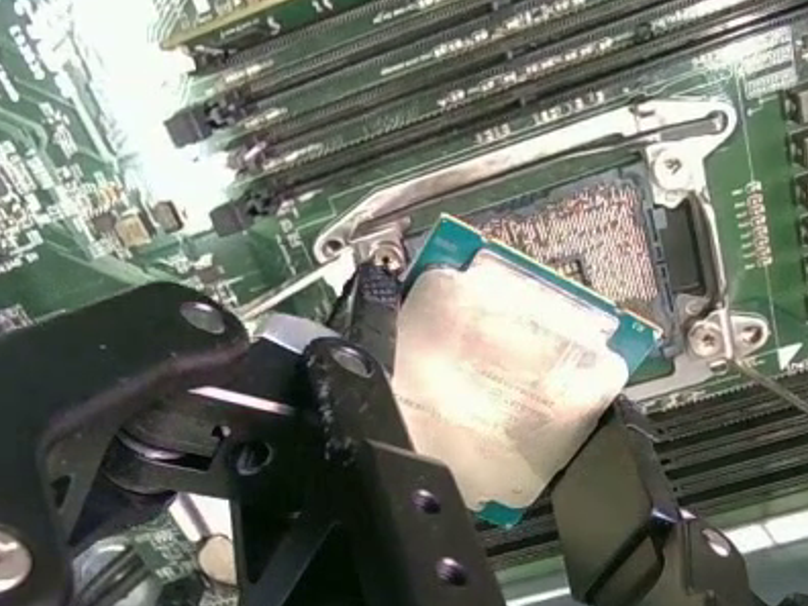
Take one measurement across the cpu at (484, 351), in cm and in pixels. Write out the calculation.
Actual size ≈ 4.4 cm
Edges: (402, 281), (584, 436)
Size in pixels = √((584 − 402)² + (436 − 281)²) = 239 px
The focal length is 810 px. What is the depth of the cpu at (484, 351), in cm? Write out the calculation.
Distance from the camera = focal length × actual size / size in pixels = 810 × 4.4 / 239 = 14.9 cm
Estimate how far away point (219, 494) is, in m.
0.105
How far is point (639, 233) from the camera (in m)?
0.194
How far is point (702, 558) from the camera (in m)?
0.112
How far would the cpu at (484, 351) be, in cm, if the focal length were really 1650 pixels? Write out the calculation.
Distance from the camera = focal length × actual size / size in pixels = 1650 × 4.4 / 239 = 30.4 cm
